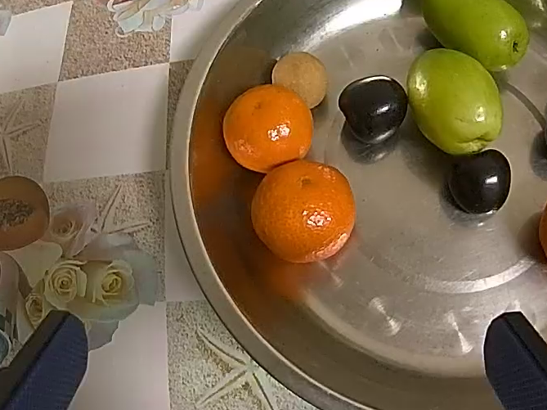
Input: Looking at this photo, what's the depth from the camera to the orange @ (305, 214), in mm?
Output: approx. 183 millimetres
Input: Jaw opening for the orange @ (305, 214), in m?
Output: approx. 0.039 metres
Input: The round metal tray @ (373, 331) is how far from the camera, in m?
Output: approx. 0.194 metres
